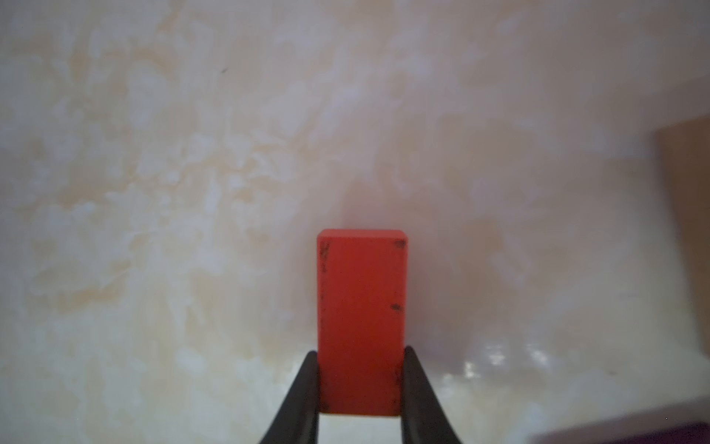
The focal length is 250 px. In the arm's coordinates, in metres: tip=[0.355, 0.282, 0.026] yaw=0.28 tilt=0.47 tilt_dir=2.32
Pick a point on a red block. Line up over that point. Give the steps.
Red block: pixel (360, 308)
Where the gripper would land: (353, 364)
Offset right in the image ≈ 0.006 m
Offset up in the image ≈ 0.027 m
Image right, in the arm's axes = (cos(yaw), sin(yaw)) = (cos(0.28), sin(0.28)) = (0.961, 0.276)
Image up, in the arm's axes = (-sin(yaw), cos(yaw)) = (-0.276, 0.961)
Move = offset right × image right + offset up × image up = 0.006 × (0.961, 0.276) + 0.027 × (-0.276, 0.961) = (-0.002, 0.028) m
Goal = tip + move = (0.355, 0.282) + (-0.002, 0.028) = (0.353, 0.310) m
Distance to move = √((-0.002)² + 0.028²) = 0.028 m
Lined up before the move (within 0.02 m)? 0.028 ≥ 0.02, so no
